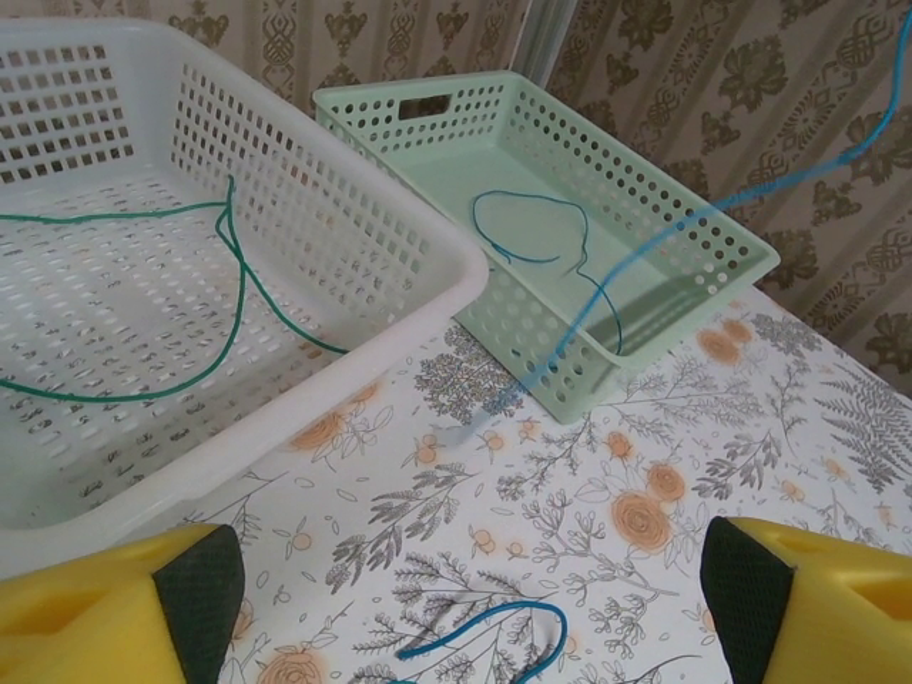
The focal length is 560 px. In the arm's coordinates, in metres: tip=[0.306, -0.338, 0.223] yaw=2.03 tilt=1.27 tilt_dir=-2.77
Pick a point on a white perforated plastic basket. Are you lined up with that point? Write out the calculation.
White perforated plastic basket: pixel (342, 215)
Spot straight below the gripper: below the image
Offset right in the image ≈ -0.051 m
Offset up in the image ≈ 0.276 m
Image right, in the arm's axes = (cos(yaw), sin(yaw)) = (cos(2.03), sin(2.03)) = (-0.443, 0.896)
Image up, in the arm's axes = (-sin(yaw), cos(yaw)) = (-0.896, -0.443)
Move = offset right · image right + offset up · image up = -0.051 · (-0.443, 0.896) + 0.276 · (-0.896, -0.443) = (-0.225, -0.168) m
Goal = tip + move = (0.306, -0.338) + (-0.225, -0.168) = (0.081, -0.506) m
Length of the move = √((-0.225)² + (-0.168)²) = 0.281 m
Lined up (within 0.02 m)? 0.281 ≥ 0.02, so no
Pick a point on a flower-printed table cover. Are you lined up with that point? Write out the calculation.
Flower-printed table cover: pixel (641, 470)
Spot straight below the gripper: below the image
Offset right in the image ≈ 0.177 m
Offset up in the image ≈ 0.168 m
Image right, in the arm's axes = (cos(yaw), sin(yaw)) = (cos(2.03), sin(2.03)) = (-0.443, 0.896)
Image up, in the arm's axes = (-sin(yaw), cos(yaw)) = (-0.896, -0.443)
Move = offset right · image right + offset up · image up = 0.177 · (-0.443, 0.896) + 0.168 · (-0.896, -0.443) = (-0.229, 0.084) m
Goal = tip + move = (0.306, -0.338) + (-0.229, 0.084) = (0.077, -0.254) m
Length of the move = √((-0.229)² + 0.084²) = 0.244 m
Lined up (within 0.02 m)? 0.244 ≥ 0.02, so no
